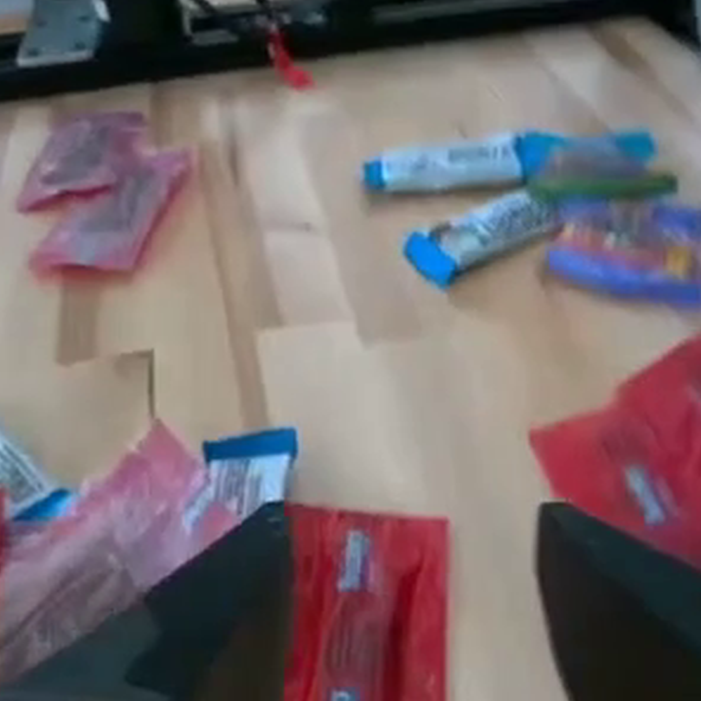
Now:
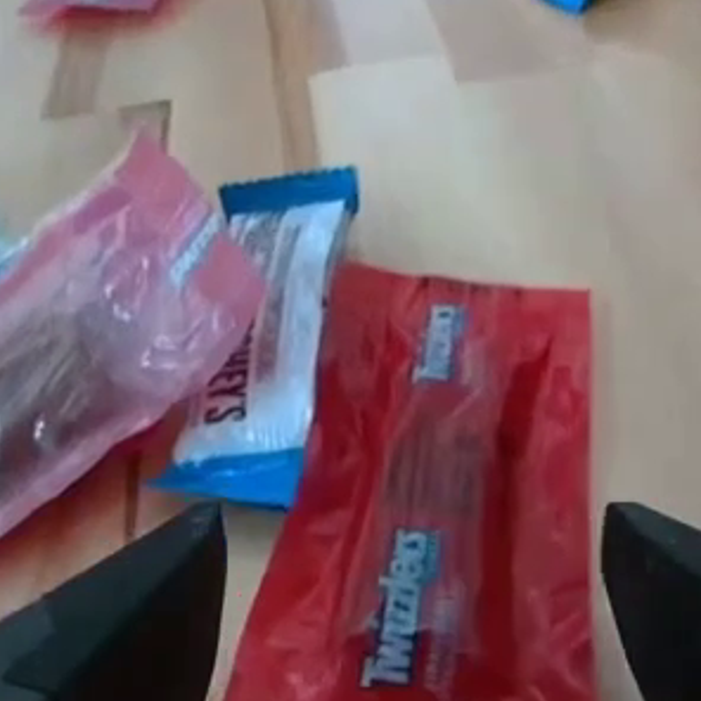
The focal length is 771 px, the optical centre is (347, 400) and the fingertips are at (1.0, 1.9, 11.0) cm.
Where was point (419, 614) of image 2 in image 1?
out of view
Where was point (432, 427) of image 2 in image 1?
[351, 619]
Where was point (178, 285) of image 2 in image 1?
[188, 531]
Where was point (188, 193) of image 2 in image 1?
[191, 466]
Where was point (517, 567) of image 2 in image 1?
out of view
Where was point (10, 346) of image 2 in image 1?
[78, 573]
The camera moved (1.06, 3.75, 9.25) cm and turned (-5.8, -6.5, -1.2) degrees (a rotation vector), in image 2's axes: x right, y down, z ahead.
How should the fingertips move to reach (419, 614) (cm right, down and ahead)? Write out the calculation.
Match in image 1: out of view, so can't triangulate
Depth by eye ≈ 11.9 cm
Right of the camera = (x - centre x) · depth / focal length = (419 - 347) · 11.9 / 771 = 1.1 cm
Down from the camera = (y - centre y) · depth / focal length = (614 - 400) · 11.9 / 771 = 3.3 cm
Offset = (right, down, depth) - fingertips = (1.1, 3.3, 11.9) - (1.0, 1.9, 11.0) = (0.1, 1.4, 0.9) cm
Between the fingers? maybe
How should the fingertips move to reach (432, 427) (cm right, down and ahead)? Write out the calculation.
Match in image 1: (351, 619)
Lens distortion: small
Corrected for the turn = (351, 619) rotated by (5.8, 6.5, 1.2) degrees = (434, 539)
Disparity in y = 539 - 427 = 112 px
Pixels from centre = 539 - 400 = 139 px
Depth = (focal length · move down - pixels from centre · move ahead) / disparity = (771 · 3.75 - 139 · 9.25) / 112 = (2891.25 - 1285.75) / 112 = 1605.5 / 112 = 14.3 cm
Right of the camera = (x - centre x) · depth / focal length = (432 - 347) · 14.3 / 771 = 1.6 cm
Down from the camera = (y - centre y) · depth / focal length = (427 - 400) · 14.3 / 771 = 0.5 cm
Offset = (right, down, depth) - fingertips = (1.6, 0.5, 14.3) - (1.0, 1.9, 11.0) = (0.6, -1.4, 3.3) cm
Between the fingers? no
